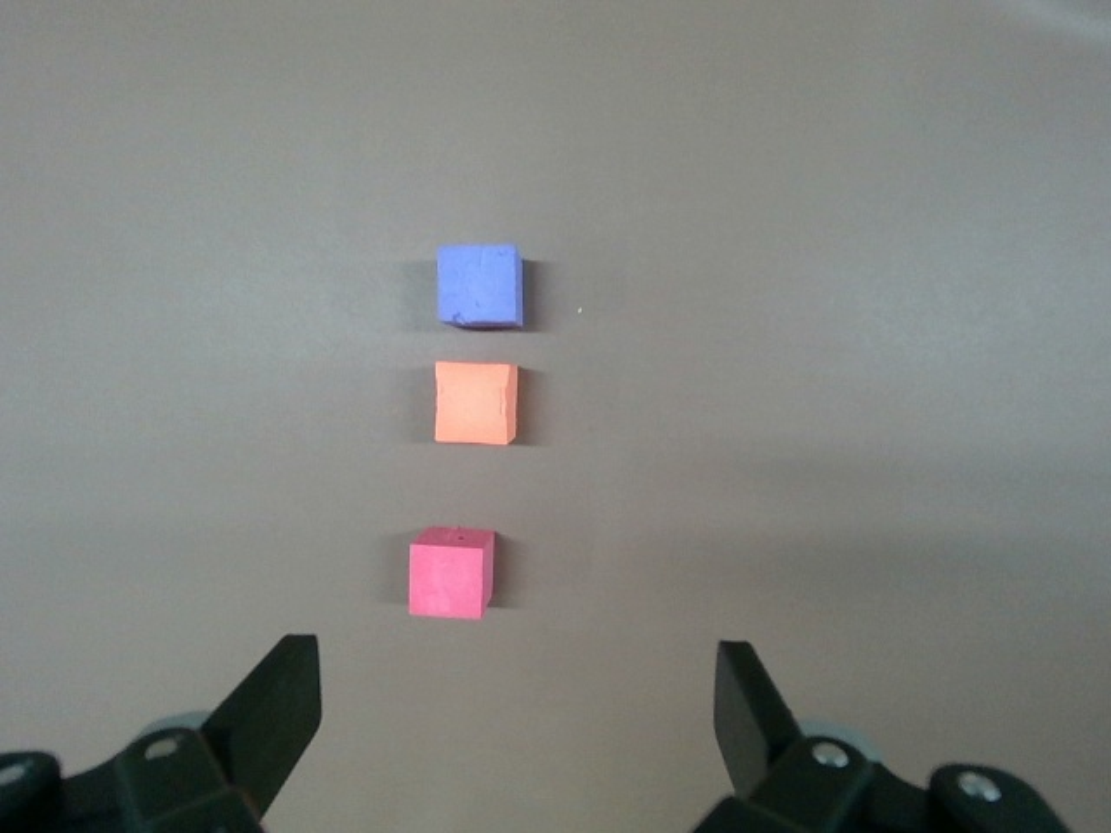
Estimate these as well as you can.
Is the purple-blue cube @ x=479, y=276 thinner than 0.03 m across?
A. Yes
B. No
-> B
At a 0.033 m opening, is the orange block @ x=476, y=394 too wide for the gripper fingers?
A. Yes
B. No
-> A
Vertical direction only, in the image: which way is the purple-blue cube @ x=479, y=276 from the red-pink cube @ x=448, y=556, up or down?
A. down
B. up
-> B
